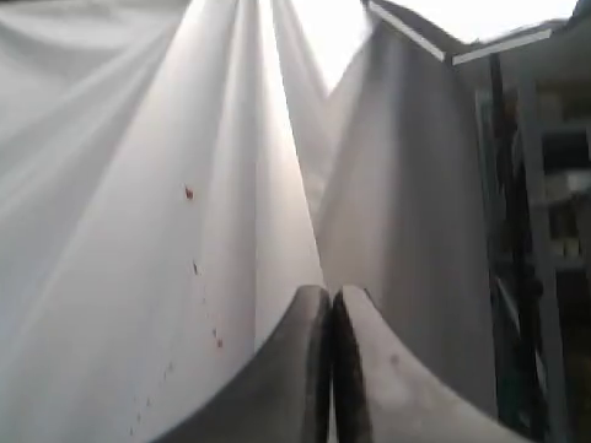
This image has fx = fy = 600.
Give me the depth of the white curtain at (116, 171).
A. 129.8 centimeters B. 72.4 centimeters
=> B
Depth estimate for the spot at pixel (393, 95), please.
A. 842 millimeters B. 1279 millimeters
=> A
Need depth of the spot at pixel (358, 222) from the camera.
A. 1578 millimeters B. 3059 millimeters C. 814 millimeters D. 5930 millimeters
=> C
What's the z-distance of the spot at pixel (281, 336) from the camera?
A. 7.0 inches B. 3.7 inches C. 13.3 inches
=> B
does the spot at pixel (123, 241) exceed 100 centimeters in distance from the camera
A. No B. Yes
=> A
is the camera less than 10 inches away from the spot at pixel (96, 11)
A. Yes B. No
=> B
